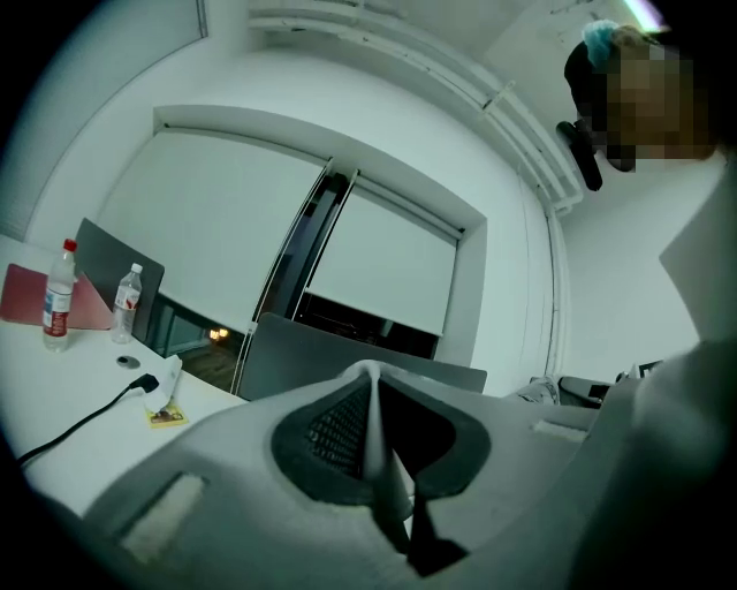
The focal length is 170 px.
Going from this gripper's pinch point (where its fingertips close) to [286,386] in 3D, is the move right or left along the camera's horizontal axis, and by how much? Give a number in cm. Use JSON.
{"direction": "left", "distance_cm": 21.2}

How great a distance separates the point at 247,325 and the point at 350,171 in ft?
2.741

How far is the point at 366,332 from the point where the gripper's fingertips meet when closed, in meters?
0.637

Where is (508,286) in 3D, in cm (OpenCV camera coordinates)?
(74.4, -3.0, 78.7)

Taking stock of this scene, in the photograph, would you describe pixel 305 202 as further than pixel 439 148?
No

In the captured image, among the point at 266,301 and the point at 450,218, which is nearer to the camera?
the point at 266,301

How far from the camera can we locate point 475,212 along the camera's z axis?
0.787 metres

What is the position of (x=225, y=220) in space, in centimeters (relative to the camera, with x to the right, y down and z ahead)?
(-57.2, -28.4, 54.7)

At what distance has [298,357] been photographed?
39.1 centimetres

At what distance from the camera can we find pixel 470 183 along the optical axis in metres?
0.804

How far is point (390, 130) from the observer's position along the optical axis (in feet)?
2.231

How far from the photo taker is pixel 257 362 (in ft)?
1.192

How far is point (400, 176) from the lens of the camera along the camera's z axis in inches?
28.84

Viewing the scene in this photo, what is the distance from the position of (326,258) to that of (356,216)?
25.2cm

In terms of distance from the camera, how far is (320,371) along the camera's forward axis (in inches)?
15.76

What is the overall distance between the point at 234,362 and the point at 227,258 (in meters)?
0.383

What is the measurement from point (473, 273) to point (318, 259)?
2.396 feet

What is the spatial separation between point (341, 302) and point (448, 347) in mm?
550

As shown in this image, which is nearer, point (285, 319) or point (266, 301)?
point (285, 319)

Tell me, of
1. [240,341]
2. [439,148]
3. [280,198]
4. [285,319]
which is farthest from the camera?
[439,148]

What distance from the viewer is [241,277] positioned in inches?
21.83

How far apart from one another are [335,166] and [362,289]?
637 millimetres

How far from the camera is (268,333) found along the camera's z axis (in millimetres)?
378

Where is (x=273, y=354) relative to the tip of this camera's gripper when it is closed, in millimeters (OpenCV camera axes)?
(-238, 97, 266)

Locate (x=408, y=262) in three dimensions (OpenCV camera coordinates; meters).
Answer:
(0.188, -0.144, 0.820)

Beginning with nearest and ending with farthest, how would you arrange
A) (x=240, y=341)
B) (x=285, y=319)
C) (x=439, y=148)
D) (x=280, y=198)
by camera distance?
(x=285, y=319) < (x=240, y=341) < (x=280, y=198) < (x=439, y=148)

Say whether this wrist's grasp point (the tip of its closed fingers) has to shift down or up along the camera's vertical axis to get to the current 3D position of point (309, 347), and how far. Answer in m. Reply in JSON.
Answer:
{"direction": "down", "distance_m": 0.081}
